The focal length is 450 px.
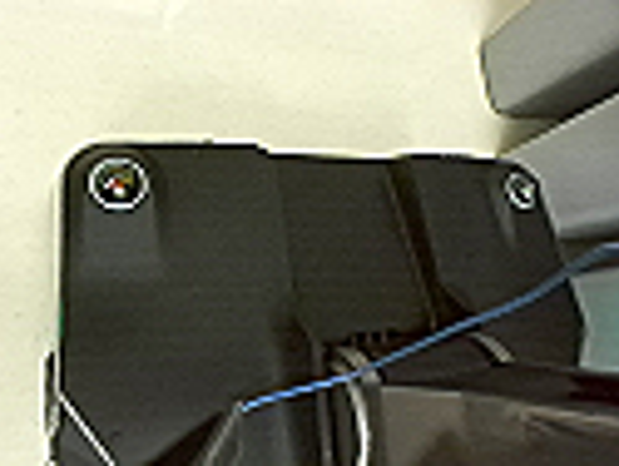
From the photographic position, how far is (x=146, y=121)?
770mm

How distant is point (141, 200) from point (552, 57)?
912 millimetres

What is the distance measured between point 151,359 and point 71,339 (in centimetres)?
7.1

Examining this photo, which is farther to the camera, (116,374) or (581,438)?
(116,374)

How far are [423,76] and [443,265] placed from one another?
24.64 inches

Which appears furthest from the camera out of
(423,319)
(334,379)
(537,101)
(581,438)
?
(537,101)

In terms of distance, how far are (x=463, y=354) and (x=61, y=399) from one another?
0.365 meters

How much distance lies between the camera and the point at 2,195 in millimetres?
664

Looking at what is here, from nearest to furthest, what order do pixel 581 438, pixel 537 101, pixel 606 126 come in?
pixel 581 438, pixel 606 126, pixel 537 101

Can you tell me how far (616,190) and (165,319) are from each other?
0.747 meters

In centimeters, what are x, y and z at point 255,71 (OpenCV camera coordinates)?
(-10.6, -31.5, 87.6)

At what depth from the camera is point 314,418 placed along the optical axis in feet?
1.327

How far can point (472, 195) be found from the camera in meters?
0.627

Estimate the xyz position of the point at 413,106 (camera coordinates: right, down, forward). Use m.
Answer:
(0.232, -0.282, 1.009)

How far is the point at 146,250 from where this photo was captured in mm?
441

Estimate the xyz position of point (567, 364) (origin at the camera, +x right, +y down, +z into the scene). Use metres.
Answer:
(0.336, 0.172, 0.593)

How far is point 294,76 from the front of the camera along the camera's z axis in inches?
35.78

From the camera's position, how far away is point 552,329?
605 millimetres

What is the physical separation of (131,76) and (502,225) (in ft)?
2.137

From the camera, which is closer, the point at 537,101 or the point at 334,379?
the point at 334,379

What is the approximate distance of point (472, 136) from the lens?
105.8 centimetres

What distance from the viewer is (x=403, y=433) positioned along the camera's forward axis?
0.346 m

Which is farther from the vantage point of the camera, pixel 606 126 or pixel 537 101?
pixel 537 101
